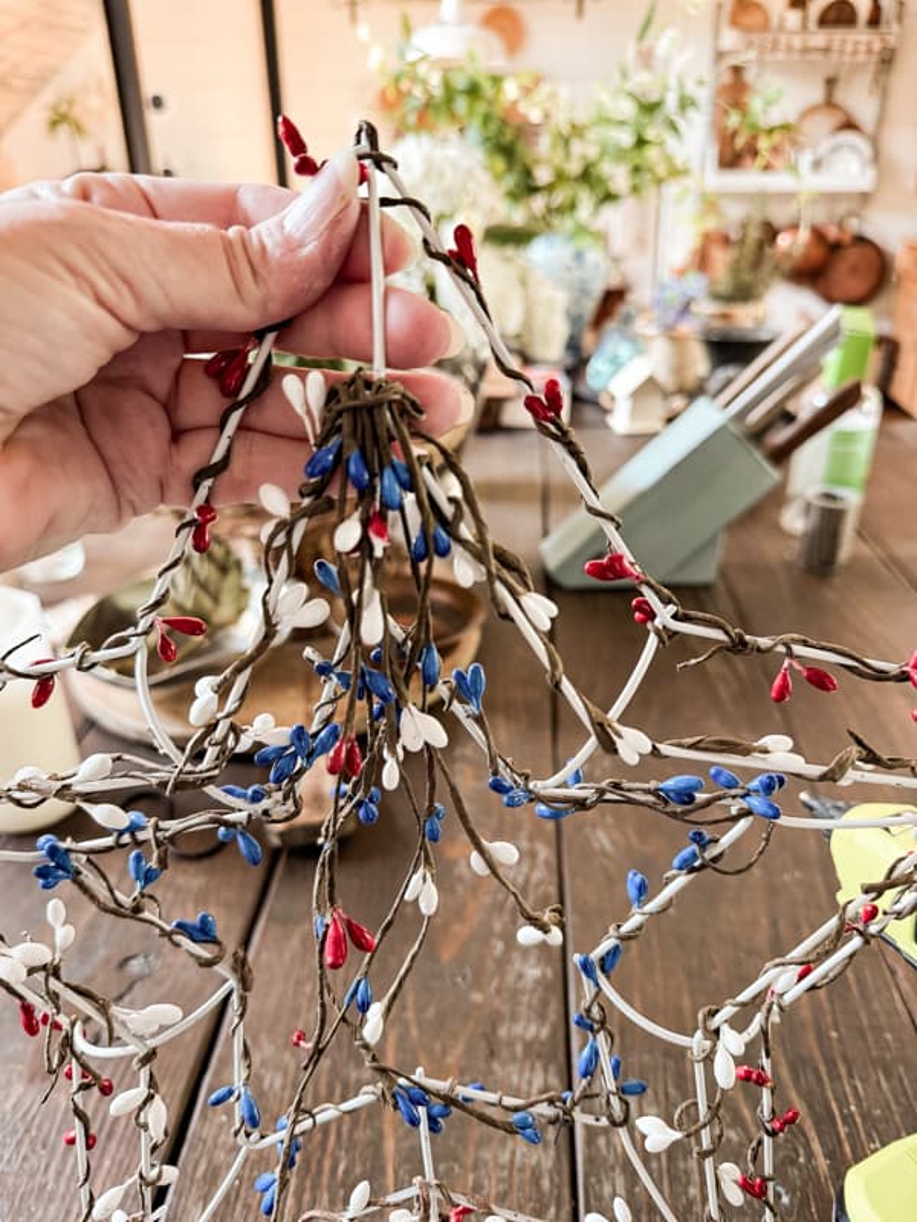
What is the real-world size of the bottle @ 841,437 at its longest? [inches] 8.5 inches
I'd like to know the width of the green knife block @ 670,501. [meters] 0.118 meters
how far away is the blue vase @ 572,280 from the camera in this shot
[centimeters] 199.9 centimeters
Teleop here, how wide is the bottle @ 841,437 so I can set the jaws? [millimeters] 68 millimeters
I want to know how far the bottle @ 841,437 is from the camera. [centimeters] 144.2 centimeters
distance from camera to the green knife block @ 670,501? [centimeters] 129.5 centimeters
